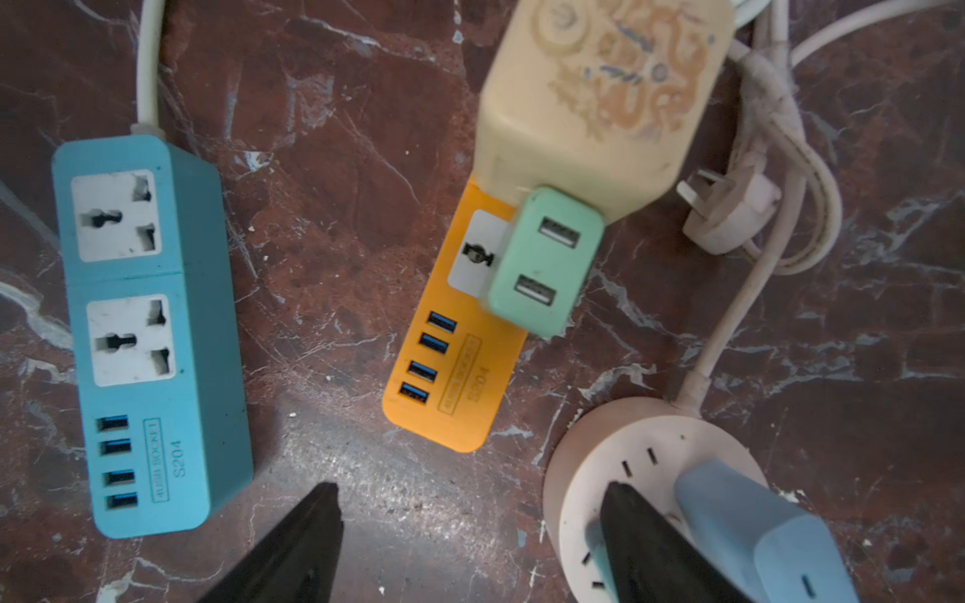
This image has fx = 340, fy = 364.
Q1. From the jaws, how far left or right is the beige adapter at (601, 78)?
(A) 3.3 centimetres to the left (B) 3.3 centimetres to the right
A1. B

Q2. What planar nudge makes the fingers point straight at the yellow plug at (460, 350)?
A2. 0.6 centimetres to the left, then 0.5 centimetres up

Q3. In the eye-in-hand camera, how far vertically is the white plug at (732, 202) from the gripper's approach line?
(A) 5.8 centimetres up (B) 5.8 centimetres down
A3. A

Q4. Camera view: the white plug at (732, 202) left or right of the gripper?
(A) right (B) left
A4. A

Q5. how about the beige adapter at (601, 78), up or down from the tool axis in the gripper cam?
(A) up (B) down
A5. A

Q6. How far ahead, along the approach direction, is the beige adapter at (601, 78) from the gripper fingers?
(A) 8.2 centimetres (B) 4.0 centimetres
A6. B

